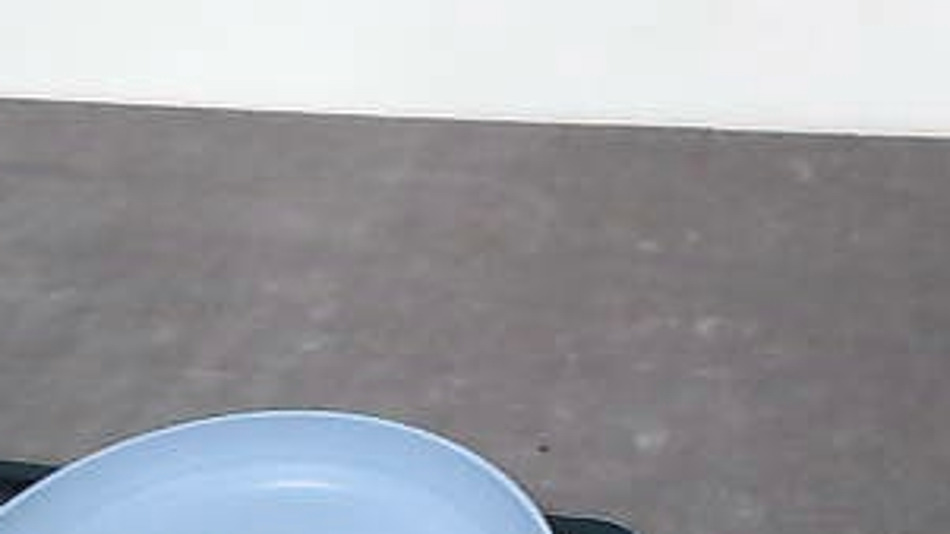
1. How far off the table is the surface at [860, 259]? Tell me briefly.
Its height is 0.0 centimeters.
